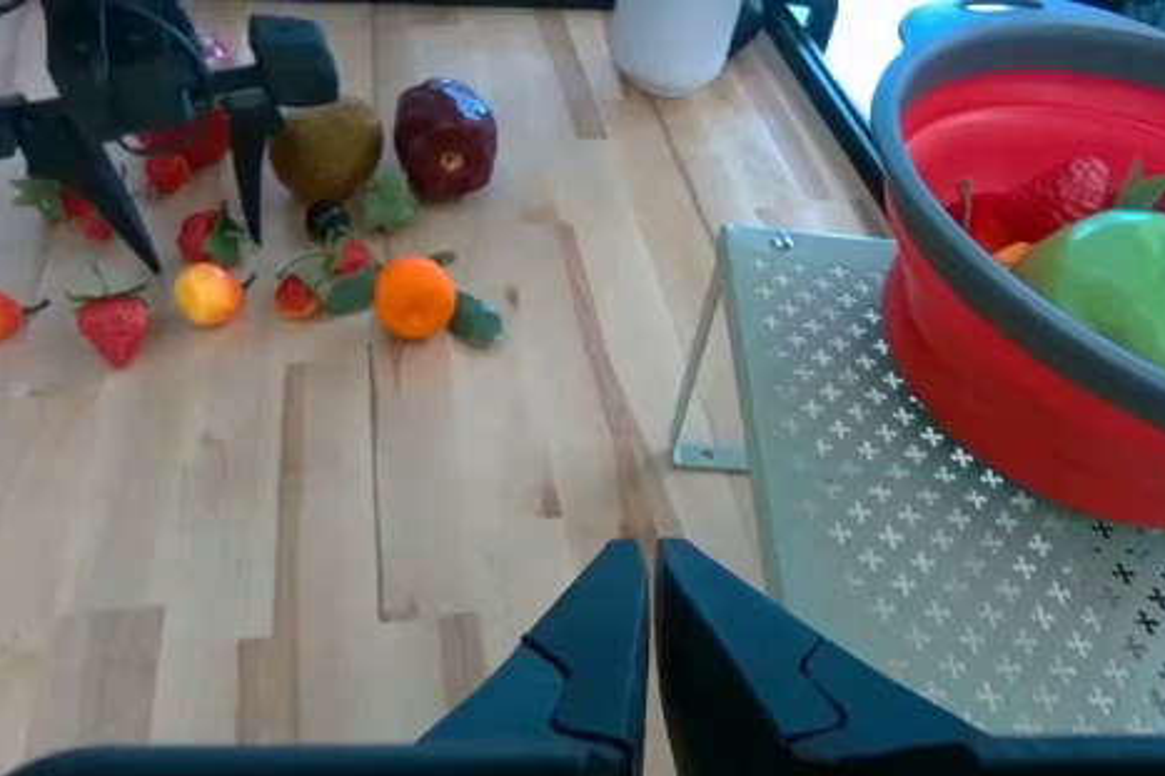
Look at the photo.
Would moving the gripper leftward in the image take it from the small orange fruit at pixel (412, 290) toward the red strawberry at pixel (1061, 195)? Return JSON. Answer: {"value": "no"}
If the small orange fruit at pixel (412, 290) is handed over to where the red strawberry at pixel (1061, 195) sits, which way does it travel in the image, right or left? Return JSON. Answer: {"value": "right"}
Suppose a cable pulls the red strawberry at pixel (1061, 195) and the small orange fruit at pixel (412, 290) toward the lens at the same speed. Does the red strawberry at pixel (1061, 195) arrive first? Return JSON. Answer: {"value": "yes"}
